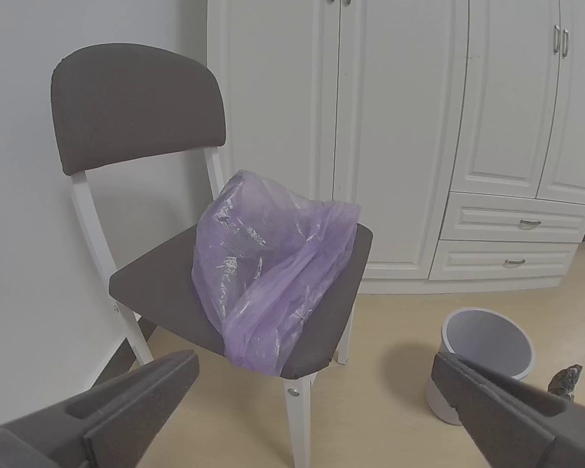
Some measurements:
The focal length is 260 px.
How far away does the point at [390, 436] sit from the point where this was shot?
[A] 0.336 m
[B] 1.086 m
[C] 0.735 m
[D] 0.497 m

[D] 0.497 m

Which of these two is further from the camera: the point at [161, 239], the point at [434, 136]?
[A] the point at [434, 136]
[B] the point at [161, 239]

[B] the point at [161, 239]

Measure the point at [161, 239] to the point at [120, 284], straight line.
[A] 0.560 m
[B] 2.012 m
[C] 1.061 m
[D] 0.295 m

[A] 0.560 m

